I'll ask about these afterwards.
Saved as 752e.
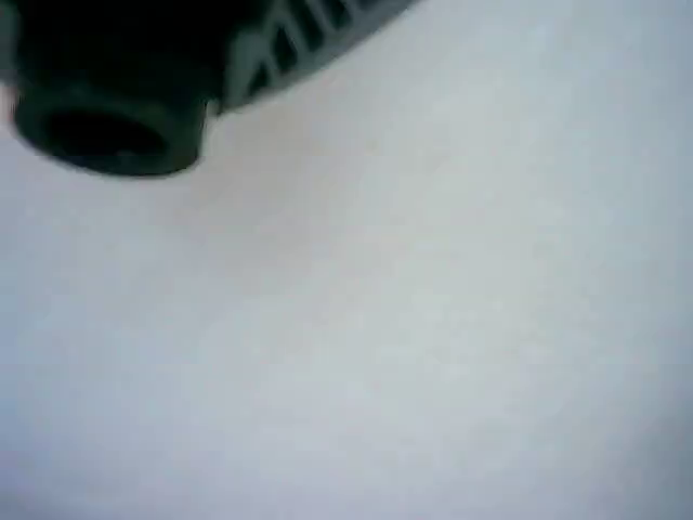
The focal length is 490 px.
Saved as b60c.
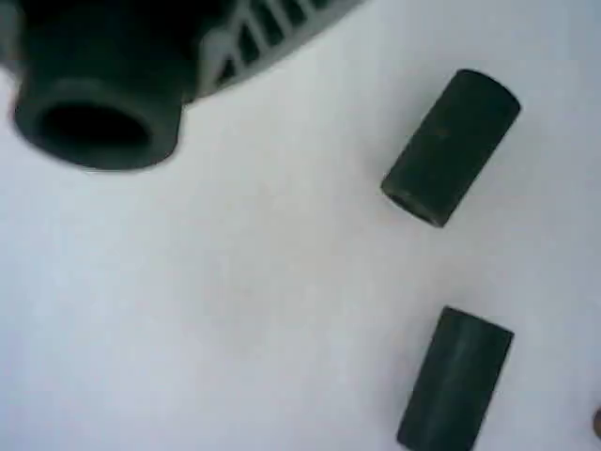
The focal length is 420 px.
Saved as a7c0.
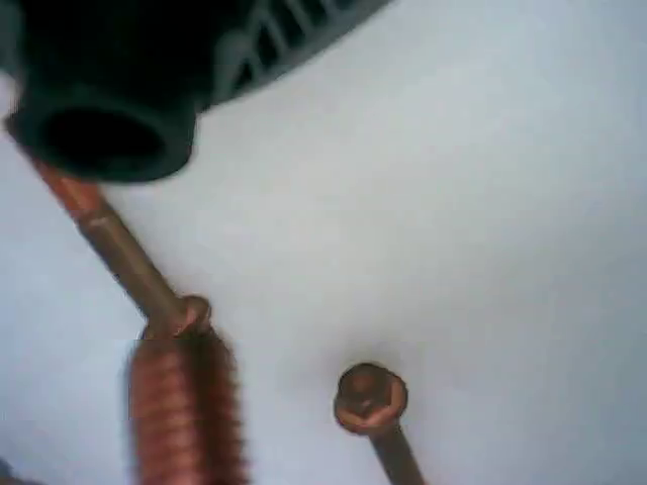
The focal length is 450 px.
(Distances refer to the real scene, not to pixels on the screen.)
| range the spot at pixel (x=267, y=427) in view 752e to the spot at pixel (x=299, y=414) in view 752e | 16 millimeters |
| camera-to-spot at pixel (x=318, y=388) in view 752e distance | 233 millimeters |
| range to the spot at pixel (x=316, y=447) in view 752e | 241 millimeters |
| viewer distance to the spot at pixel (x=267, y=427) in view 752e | 237 millimeters |
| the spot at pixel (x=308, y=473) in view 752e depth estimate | 242 millimeters |
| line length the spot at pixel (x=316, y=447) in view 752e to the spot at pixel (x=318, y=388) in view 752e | 33 millimeters |
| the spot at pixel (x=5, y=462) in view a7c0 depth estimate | 167 millimeters |
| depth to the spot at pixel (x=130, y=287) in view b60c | 232 millimeters |
